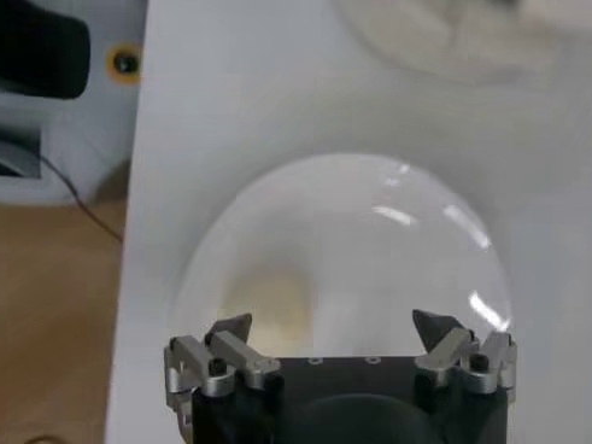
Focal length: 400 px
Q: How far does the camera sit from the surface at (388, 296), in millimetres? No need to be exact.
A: 381 millimetres.
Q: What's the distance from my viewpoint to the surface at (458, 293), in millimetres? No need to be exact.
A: 384 millimetres.
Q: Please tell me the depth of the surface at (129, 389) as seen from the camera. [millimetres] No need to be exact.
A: 357 millimetres.
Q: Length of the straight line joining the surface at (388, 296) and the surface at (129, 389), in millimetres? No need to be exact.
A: 252 millimetres.
